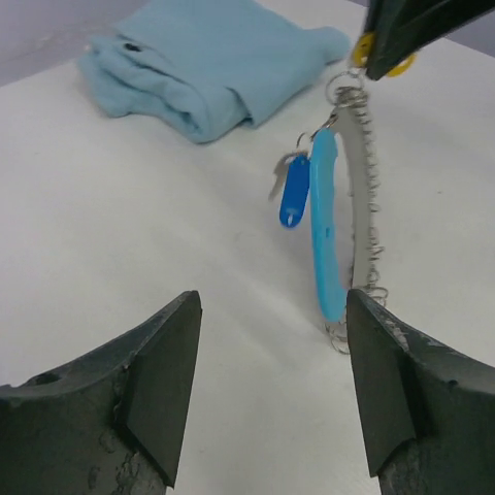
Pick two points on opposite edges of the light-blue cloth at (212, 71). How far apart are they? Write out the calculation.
Real span ~ 29.0 cm
Endpoints: (81, 71), (322, 71)
Span in pixels = 322 - 81 = 241 px
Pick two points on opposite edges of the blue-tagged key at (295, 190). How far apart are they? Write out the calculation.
Real span ~ 4.8 cm
Endpoints: (288, 228), (303, 154)
Span in pixels = sqrt((303 - 288)**2 + (228 - 154)**2) = 76 px
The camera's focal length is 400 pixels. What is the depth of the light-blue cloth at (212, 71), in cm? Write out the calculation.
Depth = focal length * real span / span in pixels = 400 * 29.0 / 241 = 48.1 cm
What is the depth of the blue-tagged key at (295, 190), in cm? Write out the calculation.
Depth = focal length * real span / span in pixels = 400 * 4.8 / 76 = 25.3 cm
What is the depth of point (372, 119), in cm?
48.2
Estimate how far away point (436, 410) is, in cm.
6.6
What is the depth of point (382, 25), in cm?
20.5
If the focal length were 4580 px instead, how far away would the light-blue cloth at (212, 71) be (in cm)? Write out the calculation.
Depth = focal length * real span / span in pixels = 4580 * 29.0 / 241 = 551.1 cm
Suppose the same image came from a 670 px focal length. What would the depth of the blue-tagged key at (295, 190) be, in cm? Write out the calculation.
Depth = focal length * real span / span in pixels = 670 * 4.8 / 76 = 42.3 cm
